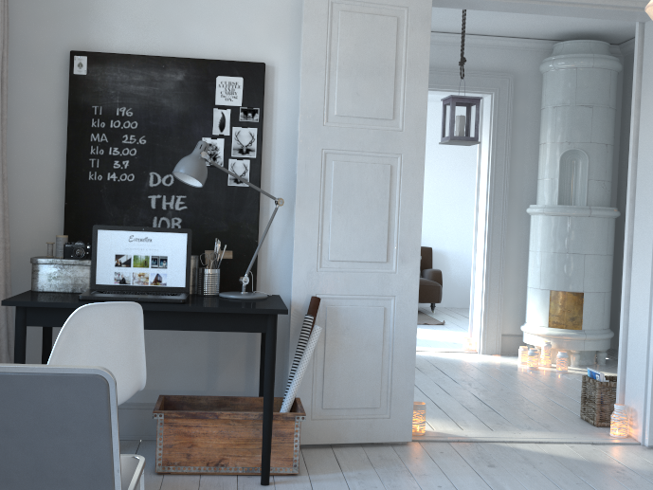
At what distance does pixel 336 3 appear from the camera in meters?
4.13

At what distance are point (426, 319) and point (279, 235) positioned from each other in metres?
5.95

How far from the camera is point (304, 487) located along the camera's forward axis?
3.57 m

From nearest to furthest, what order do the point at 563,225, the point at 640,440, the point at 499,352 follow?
the point at 640,440 → the point at 563,225 → the point at 499,352

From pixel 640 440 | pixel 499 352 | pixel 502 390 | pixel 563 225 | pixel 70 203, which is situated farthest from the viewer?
pixel 499 352

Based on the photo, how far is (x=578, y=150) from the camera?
7.04 m

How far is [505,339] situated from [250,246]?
3.99m

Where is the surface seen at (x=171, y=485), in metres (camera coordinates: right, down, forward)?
(-0.65, 1.01, 3.52)

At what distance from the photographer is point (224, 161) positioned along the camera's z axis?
4179 millimetres

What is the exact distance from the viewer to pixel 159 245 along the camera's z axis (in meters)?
3.84

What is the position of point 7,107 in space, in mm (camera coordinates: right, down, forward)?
(-1525, -656, 4006)

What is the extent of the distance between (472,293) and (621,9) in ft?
12.3

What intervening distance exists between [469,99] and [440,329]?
3938 millimetres

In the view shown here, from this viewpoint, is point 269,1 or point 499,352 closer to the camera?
point 269,1

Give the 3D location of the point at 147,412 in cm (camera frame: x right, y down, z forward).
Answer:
(-90, 84, 422)

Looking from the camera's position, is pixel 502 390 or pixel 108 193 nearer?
pixel 108 193

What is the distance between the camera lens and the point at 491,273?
7.48 m

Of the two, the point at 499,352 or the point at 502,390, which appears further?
the point at 499,352

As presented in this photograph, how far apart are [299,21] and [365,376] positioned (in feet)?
5.99

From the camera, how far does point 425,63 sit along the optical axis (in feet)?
13.9

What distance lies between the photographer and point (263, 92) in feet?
13.7

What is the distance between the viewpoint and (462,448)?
431 cm

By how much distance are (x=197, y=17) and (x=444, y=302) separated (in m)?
7.96
